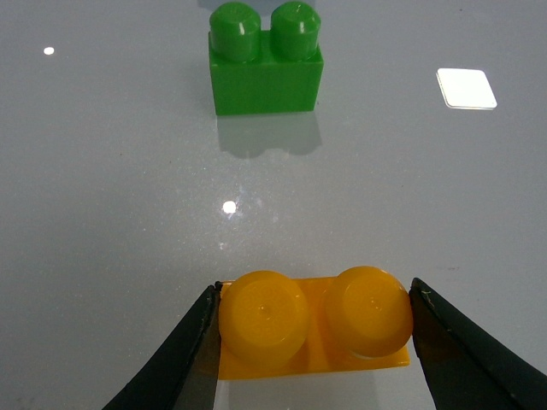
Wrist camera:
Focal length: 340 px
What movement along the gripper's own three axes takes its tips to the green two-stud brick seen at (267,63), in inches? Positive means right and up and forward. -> -0.5, +1.8, +4.9
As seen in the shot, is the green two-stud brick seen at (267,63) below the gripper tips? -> no
